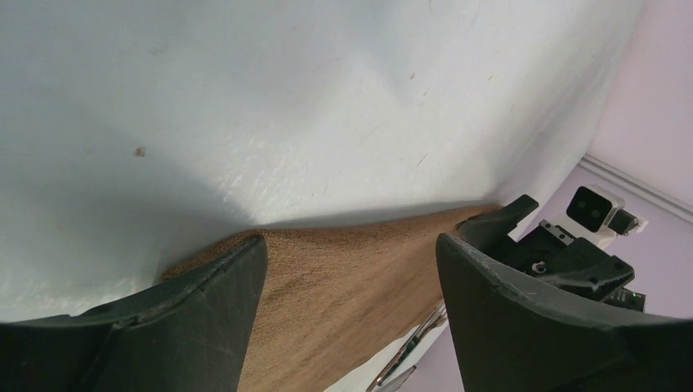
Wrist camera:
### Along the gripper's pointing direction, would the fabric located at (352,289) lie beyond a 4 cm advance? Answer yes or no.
no

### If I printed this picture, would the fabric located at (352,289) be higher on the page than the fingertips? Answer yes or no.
no

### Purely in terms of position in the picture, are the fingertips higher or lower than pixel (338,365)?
higher

